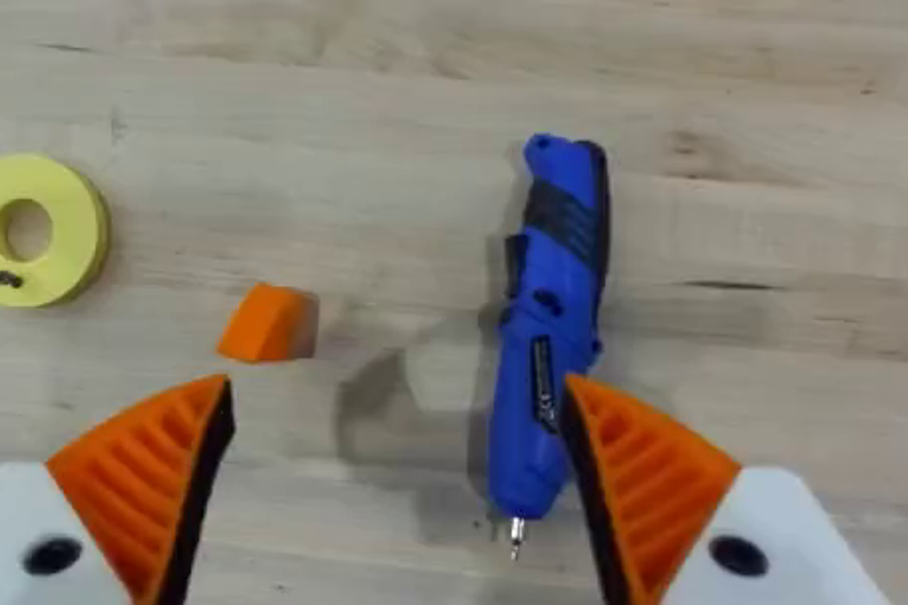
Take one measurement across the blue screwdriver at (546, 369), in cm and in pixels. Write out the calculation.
Real span: about 19.6 cm
Edges: (532, 518), (568, 139)
Span in pixels = sqrt((568 - 532)^2 + (518 - 139)^2) = 381 px
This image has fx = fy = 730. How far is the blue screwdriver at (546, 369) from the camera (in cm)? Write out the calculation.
Distance = focal length * real span / span in pixels = 730 * 19.6 / 381 = 37.6 cm
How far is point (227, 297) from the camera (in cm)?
42.2
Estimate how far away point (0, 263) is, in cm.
41.5
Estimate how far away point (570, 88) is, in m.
0.41
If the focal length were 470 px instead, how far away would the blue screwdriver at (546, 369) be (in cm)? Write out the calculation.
Distance = focal length * real span / span in pixels = 470 * 19.6 / 381 = 24.2 cm
